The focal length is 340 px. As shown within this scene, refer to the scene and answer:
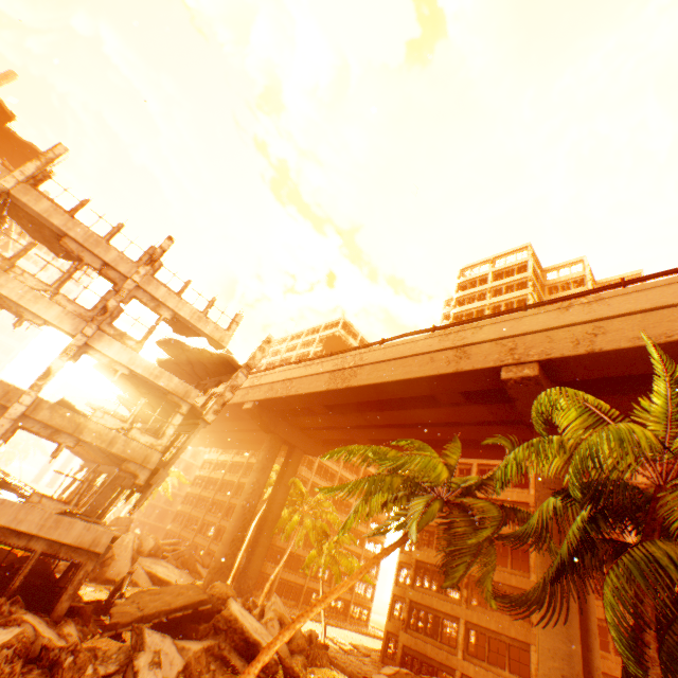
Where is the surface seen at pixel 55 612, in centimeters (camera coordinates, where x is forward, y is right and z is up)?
(1109, -927, -896)

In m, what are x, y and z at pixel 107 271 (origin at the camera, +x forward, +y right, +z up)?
(14.11, -9.63, 2.80)

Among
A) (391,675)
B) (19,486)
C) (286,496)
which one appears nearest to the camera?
(19,486)

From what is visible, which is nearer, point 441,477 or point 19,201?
point 441,477

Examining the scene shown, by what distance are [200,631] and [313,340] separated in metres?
51.1

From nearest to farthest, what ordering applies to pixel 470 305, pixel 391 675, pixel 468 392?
pixel 468 392, pixel 391 675, pixel 470 305

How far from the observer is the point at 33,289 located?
1222cm

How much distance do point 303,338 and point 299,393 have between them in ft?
131

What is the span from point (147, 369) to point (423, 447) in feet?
38.0

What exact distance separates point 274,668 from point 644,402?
15.7 m

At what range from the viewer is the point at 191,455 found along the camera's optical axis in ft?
239

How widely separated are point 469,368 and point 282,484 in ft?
74.8

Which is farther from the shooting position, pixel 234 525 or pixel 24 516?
pixel 234 525

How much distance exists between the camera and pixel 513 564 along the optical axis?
36.4 meters

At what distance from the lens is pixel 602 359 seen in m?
14.3

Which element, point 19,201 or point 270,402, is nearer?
point 19,201

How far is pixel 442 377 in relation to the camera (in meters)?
19.1

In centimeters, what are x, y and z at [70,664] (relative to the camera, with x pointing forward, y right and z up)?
(753, -596, -723)

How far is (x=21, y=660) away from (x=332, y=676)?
18.3 metres

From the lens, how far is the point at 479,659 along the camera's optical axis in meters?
23.9

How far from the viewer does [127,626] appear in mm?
12016

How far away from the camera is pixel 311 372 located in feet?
89.2

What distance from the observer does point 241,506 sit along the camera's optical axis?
2934 centimetres
